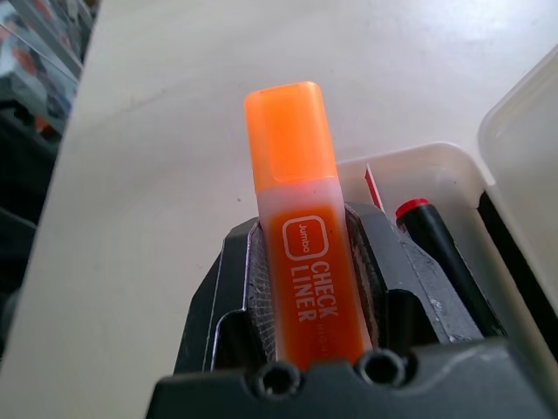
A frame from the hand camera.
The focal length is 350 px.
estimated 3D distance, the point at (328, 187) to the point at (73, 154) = 22.3 cm.
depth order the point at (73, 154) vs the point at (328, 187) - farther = The point at (73, 154).
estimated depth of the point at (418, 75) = 23.2 cm.
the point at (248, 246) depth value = 8.4 cm.
